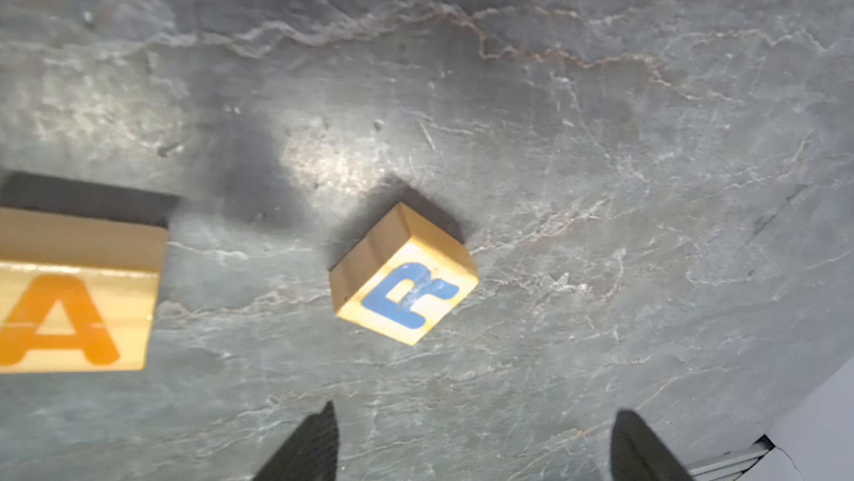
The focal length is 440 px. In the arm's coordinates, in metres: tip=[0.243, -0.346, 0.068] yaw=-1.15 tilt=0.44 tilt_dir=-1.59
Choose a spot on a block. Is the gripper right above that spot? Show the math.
Block: pixel (407, 275)
Going straight down, the gripper lands at: (410, 307)
Offset right in the picture ≈ 0.001 m
Offset up in the picture ≈ 0.012 m
Picture right, in the arm's axes = (cos(yaw), sin(yaw)) = (cos(-1.15), sin(-1.15)) = (0.408, -0.913)
Picture up, in the arm's axes = (-sin(yaw), cos(yaw)) = (0.913, 0.408)
Move = offset right × picture right + offset up × picture up = 0.001 × (0.408, -0.913) + 0.012 × (0.913, 0.408) = (0.011, 0.004) m
Goal = tip + move = (0.243, -0.346) + (0.011, 0.004) = (0.254, -0.342) m
Distance to move = √(0.011² + 0.004²) = 0.012 m
Lined up (within 0.02 m)? 0.012 < 0.02, so yes
